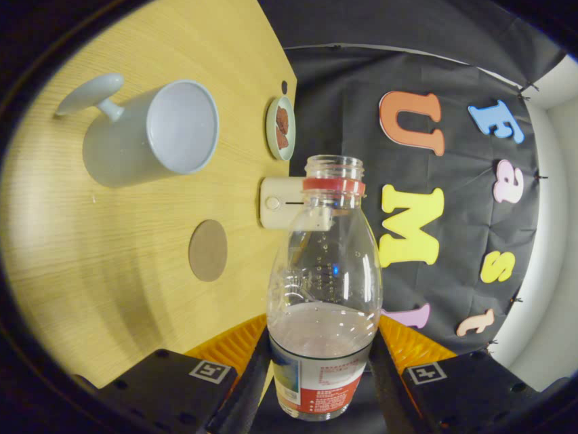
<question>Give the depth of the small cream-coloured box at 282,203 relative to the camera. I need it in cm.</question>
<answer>Around 48 centimeters</answer>
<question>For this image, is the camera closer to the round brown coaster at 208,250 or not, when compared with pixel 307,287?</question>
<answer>Nope</answer>
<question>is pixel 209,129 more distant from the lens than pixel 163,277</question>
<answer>Nope</answer>
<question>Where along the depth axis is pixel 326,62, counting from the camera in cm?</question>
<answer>Around 73 centimeters</answer>
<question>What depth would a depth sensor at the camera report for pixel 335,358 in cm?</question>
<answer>Around 8 centimeters</answer>
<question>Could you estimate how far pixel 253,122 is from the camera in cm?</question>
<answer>Around 46 centimeters</answer>
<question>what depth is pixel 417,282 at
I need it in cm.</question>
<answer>Around 80 centimeters</answer>
